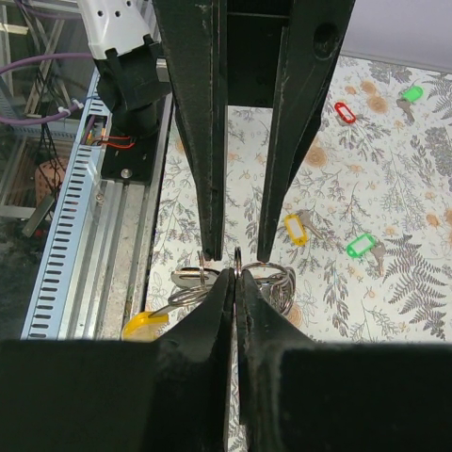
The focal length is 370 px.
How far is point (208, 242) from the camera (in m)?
0.139
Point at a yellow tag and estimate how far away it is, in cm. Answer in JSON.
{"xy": [295, 226], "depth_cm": 53.1}
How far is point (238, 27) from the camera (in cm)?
13.4
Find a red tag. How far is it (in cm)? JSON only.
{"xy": [343, 110], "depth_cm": 63.8}
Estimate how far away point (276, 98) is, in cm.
12.3
